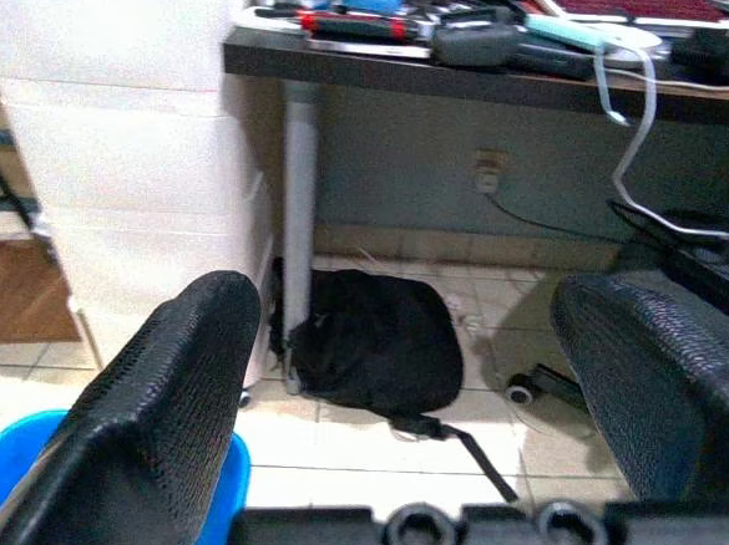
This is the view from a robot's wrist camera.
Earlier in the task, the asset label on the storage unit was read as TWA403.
<question>Is it the case that point <376, 42> lies farther from the camera than the painted metal leg at <299, 215>?</question>
<answer>No.</answer>
<question>distance between the black bag at <376, 340> and point <147, 13>, in mm?</question>
<answer>626 millimetres.</answer>
<question>distance from the worktop at <475, 82> to point <695, 263>, in mm?</question>
<answer>398 millimetres.</answer>
<question>Give the depth of point <324, 324> relative to the camera. I need it in mm.</question>
<answer>949 millimetres.</answer>
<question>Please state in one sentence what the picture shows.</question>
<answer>The picture shows the space beneath a cluttered desk, seen between the dark gripper fingers in the foreground.</answer>
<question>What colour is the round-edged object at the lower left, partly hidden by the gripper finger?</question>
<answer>The object is bright blue.</answer>
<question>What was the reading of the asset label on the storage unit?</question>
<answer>TWA403</answer>
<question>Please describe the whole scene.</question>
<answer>A desk covered with assorted items and cables stands against a wall, beside a white unit on the left. A black bag with a trailing strap rests on the tiled floor beneath it, and part of a blue round object is visible at the lower left. Two dark, textured gripper fingers frame the view.</answer>
